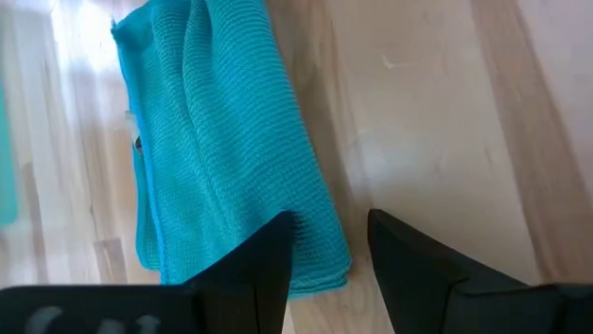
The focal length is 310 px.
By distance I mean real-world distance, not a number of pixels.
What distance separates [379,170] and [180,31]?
11.4cm

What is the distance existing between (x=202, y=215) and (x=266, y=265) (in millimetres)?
84

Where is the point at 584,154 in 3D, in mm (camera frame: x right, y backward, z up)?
(76, -79, 3)

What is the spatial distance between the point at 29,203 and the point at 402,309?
35.2 centimetres

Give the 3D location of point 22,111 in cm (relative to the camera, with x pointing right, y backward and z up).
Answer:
(-26.0, -29.1, 5.3)

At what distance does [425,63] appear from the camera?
0.100m

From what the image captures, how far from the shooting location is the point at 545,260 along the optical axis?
0.276 ft

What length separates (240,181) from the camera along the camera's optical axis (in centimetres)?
11.7

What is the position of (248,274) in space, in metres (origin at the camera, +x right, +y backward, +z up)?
(-0.010, -0.062, -0.022)

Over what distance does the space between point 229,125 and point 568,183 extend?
0.361 feet

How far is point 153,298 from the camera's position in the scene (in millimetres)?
35

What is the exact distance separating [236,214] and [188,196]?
0.135ft

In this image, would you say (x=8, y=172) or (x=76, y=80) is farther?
(x=8, y=172)

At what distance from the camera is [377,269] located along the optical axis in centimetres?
9.3

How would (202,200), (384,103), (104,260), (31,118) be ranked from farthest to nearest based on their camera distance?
(31,118), (104,260), (202,200), (384,103)

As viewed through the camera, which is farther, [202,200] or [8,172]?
[8,172]

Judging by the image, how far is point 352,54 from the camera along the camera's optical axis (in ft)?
0.370

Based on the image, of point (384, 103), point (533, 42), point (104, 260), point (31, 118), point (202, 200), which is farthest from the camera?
point (31, 118)

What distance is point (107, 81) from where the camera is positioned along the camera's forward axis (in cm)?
20.6

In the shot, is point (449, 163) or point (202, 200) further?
point (202, 200)

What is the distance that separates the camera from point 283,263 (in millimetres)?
83

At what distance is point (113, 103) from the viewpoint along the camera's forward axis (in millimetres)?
204

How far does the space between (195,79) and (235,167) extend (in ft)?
0.139
